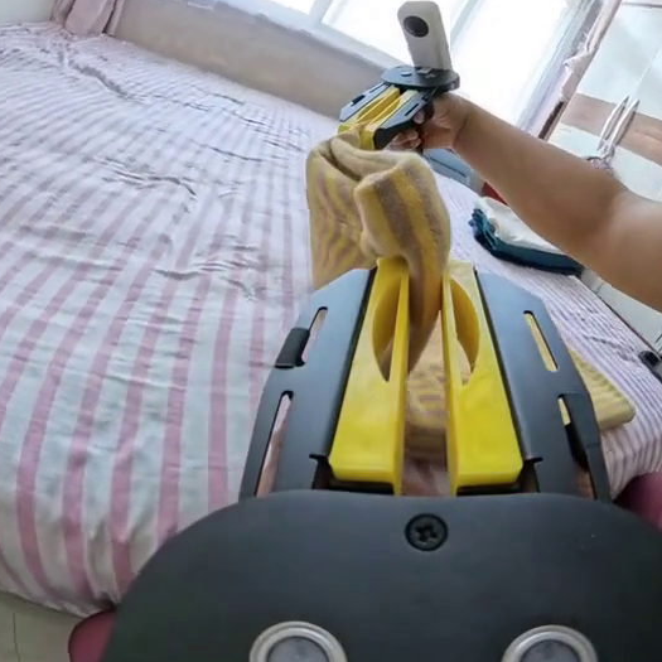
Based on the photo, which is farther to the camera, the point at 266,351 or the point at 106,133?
the point at 106,133

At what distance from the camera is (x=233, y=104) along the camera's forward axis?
1376mm

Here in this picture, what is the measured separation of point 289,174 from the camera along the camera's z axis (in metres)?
0.963

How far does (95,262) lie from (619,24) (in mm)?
3532

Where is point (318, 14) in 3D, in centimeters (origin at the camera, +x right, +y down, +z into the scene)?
(-22.5, -221.8, 191.0)

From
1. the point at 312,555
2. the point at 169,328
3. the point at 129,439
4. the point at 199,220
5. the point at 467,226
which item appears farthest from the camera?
the point at 467,226

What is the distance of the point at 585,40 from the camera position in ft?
5.927

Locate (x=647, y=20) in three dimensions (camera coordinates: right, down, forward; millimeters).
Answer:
(2209, -2190, 1166)

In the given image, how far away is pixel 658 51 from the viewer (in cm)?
115.8

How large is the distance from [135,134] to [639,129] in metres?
2.708

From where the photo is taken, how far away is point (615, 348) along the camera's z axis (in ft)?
2.677

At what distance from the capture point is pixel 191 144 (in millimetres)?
876

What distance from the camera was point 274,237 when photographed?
2.163ft

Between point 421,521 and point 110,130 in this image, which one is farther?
point 110,130

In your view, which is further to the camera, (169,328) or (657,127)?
(657,127)

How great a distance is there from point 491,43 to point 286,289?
10.403 feet

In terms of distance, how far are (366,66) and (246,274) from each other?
2.231 m

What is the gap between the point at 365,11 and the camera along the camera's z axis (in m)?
1.968

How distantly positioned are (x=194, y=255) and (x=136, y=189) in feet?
0.757

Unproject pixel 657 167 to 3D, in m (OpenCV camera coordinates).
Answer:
(1.934, -0.914, 1.351)

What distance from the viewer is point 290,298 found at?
553mm

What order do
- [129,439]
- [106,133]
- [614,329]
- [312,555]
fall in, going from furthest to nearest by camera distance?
[614,329] > [106,133] > [129,439] > [312,555]

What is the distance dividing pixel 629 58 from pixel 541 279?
226.3 centimetres
